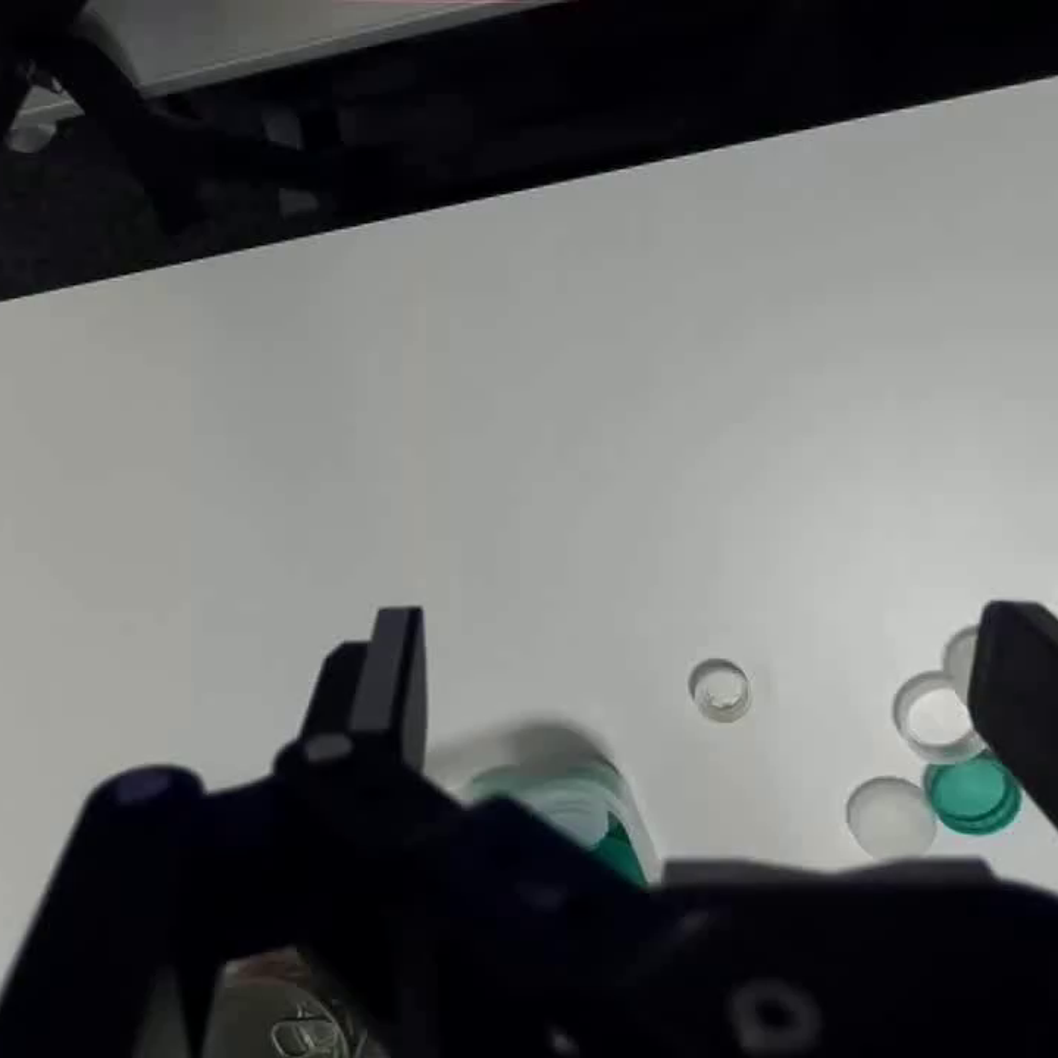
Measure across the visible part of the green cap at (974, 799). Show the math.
Actual size ≈ 4.0 cm
Edge pixels: (964, 759), (984, 835)
Apparent size = √((984 - 964)² + (835 - 759)²) = 79 px
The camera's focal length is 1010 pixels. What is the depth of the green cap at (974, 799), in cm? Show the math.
Distance from the camera = focal length · actual size / apparent size = 1010 · 4.0 / 79 = 51.1 cm
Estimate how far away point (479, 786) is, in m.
0.52
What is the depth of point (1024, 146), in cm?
41.8
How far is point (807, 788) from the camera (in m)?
0.50
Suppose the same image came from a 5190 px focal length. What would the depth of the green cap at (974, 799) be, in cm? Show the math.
Distance from the camera = focal length · actual size / apparent size = 5190 · 4.0 / 79 = 262.8 cm
